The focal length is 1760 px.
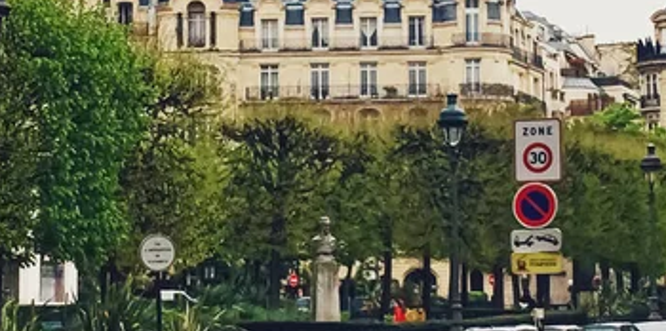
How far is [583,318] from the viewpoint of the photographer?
56411 mm

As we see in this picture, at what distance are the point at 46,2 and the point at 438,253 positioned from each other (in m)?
27.4

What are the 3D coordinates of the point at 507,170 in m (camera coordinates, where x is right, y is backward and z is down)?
(6.44, -65.13, 0.18)

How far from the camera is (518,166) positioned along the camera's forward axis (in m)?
18.4

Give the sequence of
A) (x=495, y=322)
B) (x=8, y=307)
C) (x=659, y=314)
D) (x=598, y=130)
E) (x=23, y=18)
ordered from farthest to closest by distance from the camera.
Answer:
(x=598, y=130) → (x=659, y=314) → (x=495, y=322) → (x=23, y=18) → (x=8, y=307)

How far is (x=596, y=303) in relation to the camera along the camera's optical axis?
62479 mm

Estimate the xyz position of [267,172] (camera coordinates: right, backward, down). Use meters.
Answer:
(-2.27, -60.81, 0.23)

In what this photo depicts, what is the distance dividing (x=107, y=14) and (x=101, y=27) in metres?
4.67

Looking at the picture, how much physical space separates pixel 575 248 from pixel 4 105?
34.3 metres

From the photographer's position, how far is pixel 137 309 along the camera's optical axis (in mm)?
35575

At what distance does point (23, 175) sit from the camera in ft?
129

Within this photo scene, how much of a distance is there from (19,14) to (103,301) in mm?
8305

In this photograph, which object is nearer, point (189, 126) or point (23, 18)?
point (23, 18)

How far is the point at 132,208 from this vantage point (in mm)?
51232

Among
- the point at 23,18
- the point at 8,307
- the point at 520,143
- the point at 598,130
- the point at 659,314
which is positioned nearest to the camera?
the point at 520,143

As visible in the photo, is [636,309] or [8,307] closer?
[8,307]

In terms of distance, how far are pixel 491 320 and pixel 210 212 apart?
9290 millimetres

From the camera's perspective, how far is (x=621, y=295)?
217 ft

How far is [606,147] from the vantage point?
71193 mm

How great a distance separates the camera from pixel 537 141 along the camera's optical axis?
18.3 meters

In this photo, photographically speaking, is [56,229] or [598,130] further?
[598,130]

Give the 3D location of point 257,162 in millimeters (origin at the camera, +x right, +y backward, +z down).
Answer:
(-2609, -60893, -99)

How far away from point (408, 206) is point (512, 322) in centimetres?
1493
